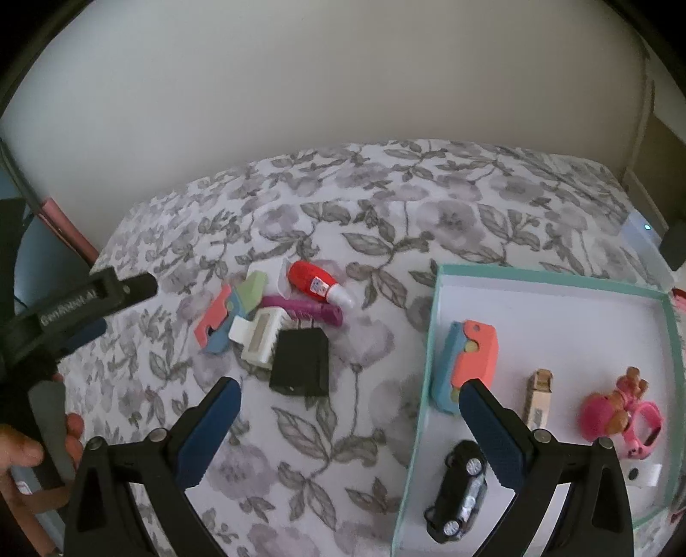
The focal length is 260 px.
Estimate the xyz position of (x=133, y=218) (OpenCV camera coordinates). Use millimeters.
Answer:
(-633, -247, 558)

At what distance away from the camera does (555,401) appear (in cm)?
15.0

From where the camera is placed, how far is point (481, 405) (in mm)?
83

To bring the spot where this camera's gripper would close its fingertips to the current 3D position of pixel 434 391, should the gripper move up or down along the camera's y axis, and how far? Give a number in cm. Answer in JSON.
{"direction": "down", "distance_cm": 2.5}

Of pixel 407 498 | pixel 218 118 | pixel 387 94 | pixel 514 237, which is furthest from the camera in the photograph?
pixel 218 118

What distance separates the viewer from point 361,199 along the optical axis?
29.1 centimetres

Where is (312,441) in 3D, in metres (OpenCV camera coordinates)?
(-0.028, 0.111, 0.190)

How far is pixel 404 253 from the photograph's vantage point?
255 millimetres

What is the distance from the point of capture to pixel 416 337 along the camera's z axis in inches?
8.36

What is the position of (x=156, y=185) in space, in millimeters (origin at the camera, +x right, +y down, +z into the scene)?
(-551, -339, 559)

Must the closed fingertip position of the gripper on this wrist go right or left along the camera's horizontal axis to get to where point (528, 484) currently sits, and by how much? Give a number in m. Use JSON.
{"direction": "right", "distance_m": 0.048}

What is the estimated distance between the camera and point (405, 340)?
0.214 metres

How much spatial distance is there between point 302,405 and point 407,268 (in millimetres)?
156

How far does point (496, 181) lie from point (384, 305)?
23.3 centimetres

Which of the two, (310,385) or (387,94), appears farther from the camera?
(387,94)

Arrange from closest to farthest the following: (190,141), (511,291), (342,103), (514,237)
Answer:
(511,291) → (514,237) → (342,103) → (190,141)

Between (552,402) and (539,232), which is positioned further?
(539,232)

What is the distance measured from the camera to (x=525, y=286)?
7.69 inches

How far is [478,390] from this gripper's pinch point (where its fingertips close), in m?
0.064

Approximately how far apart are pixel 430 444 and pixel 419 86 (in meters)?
0.477

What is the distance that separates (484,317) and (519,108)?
0.388 m

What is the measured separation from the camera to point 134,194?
59.3 cm

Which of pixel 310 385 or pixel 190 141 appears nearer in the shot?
pixel 310 385

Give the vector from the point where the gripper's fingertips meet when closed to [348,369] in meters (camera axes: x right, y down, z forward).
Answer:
(-0.001, 0.019, 0.084)

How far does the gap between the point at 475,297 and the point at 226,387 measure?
0.201 m

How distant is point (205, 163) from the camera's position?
0.496 meters

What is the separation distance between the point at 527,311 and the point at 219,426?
236mm
